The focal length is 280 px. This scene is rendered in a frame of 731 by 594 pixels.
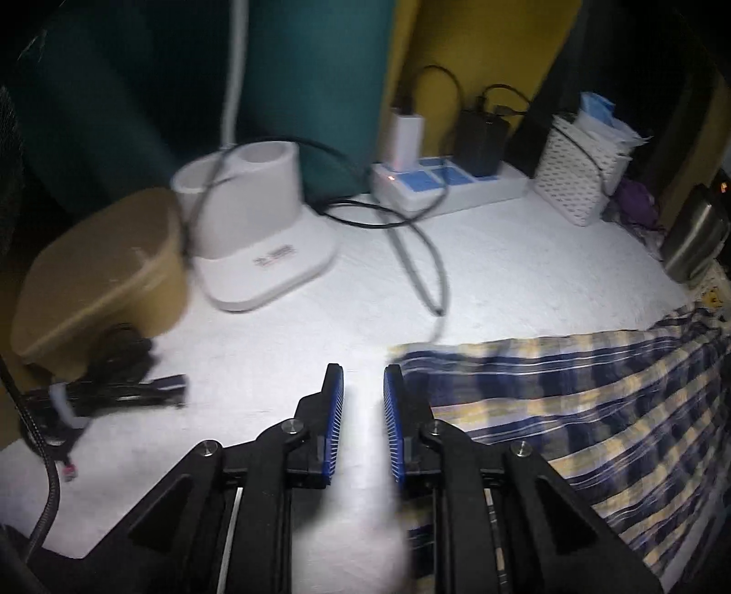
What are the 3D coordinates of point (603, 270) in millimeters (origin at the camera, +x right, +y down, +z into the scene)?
(260, -35, 221)

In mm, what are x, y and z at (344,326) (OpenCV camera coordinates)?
(-12, 14, 167)

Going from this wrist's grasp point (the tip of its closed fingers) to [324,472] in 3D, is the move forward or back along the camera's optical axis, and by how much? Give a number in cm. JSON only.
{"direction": "back", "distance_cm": 6.4}

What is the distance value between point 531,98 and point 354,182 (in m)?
0.227

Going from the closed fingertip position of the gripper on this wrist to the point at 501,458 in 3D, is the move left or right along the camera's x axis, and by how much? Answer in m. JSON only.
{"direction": "right", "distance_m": 0.042}

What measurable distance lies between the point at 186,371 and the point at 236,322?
0.045 meters

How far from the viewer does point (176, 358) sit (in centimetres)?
14.2

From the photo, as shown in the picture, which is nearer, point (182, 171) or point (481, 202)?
point (182, 171)

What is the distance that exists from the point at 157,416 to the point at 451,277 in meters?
0.214

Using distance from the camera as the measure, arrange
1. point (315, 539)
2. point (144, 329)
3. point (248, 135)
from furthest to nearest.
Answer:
point (248, 135), point (144, 329), point (315, 539)

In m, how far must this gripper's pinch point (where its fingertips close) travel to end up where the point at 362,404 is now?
0.020

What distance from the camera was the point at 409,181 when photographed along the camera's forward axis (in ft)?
0.742

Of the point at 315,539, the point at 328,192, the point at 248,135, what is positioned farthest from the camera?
the point at 328,192

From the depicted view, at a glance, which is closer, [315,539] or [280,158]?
[315,539]

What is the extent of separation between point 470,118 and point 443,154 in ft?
0.167

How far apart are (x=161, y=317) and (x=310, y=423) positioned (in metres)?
0.122

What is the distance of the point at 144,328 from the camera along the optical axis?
0.418 ft

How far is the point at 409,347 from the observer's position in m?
0.159

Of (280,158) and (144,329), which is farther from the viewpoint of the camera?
(280,158)

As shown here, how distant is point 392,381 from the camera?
110 millimetres

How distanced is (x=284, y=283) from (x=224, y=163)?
9.0cm

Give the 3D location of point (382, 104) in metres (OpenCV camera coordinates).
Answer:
(0.013, -0.140, 0.162)

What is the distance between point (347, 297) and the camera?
0.591 feet

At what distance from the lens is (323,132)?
16.5 centimetres

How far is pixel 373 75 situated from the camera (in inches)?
5.13

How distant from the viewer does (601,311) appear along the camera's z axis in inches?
7.41

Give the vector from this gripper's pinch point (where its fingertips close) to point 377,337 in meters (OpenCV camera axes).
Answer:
(0.008, -0.014, 0.034)
